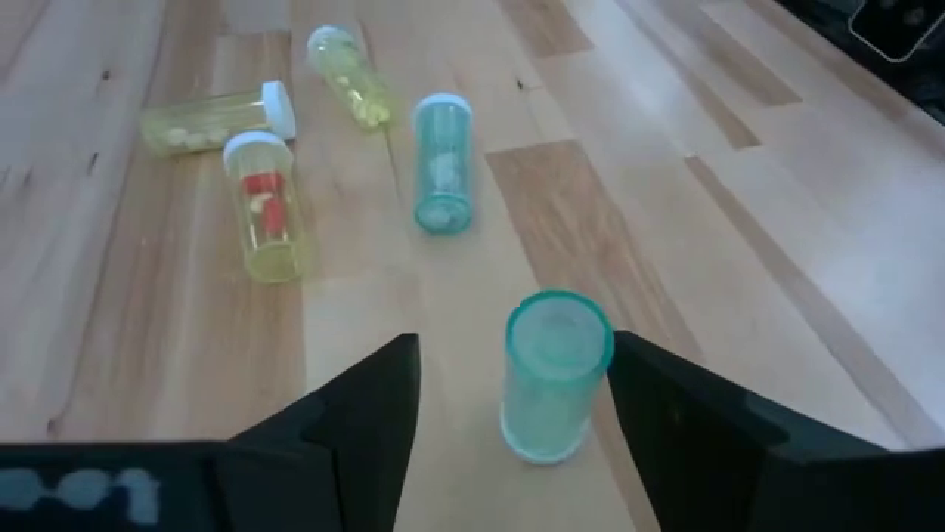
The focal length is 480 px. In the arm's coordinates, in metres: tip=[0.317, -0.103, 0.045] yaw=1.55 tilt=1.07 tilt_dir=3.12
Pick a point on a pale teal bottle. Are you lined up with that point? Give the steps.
Pale teal bottle: pixel (554, 373)
Going straight down, the gripper lands at: (520, 354)
Gap right in the image ≈ 0.006 m
Gap up in the image ≈ -0.010 m
Image right, in the arm's axes = (cos(yaw), sin(yaw)) = (cos(1.55), sin(1.55)) = (0.021, 1.000)
Image up, in the arm's axes = (-sin(yaw), cos(yaw)) = (-1.000, 0.021)
Move = gap right × image right + gap up × image up = 0.006 × (0.021, 1.000) + (-0.010) × (-1.000, 0.021) = (0.010, 0.006) m
New position = tip + move = (0.317, -0.103) + (0.010, 0.006) = (0.327, -0.097) m
Length of the move = √(0.010² + 0.006²) = 0.012 m
Lined up (within 0.02 m)? 0.012 < 0.02, so yes
